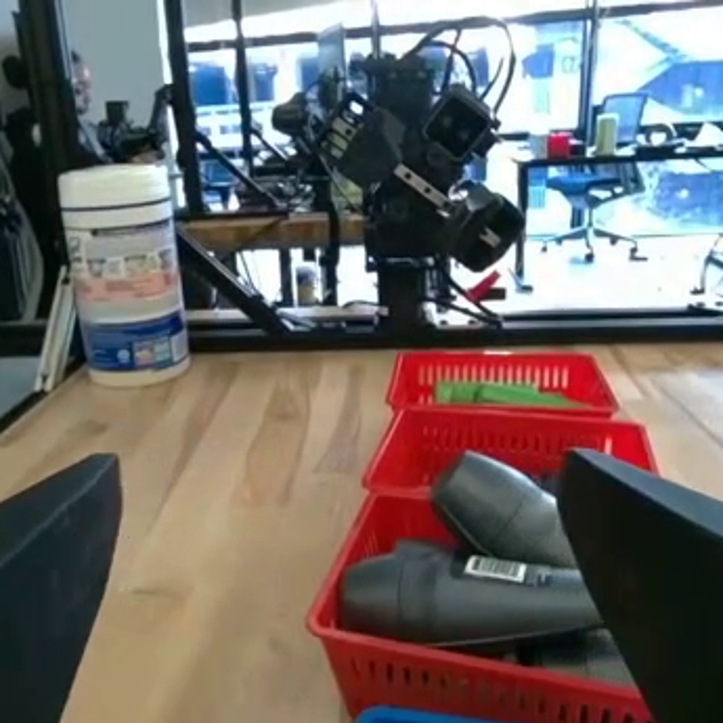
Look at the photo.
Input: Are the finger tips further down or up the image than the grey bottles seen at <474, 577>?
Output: up
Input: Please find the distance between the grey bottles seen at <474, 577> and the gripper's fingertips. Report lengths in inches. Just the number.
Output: 7.2
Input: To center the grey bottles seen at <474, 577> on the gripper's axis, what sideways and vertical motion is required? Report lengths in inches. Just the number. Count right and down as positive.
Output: (2.4, 4.5)
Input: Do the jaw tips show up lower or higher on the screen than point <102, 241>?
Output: lower
